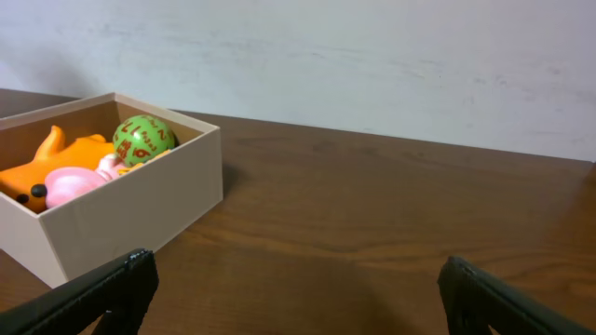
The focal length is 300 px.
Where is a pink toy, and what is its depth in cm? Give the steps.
Position in the image: (71, 181)
Opposite edges: (47, 191), (120, 160)
Size in the image = sqrt((120 - 47)**2 + (191 - 160)**2) = 79 px
Physical size ~ 7.7 cm
Depth = focal length * physical size / size in the image = 300 * 7.7 / 79 = 29.2 cm
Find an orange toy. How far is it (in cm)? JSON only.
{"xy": [21, 178], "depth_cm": 29.2}
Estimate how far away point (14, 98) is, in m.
0.604
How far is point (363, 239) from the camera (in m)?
0.349
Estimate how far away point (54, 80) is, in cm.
62.5
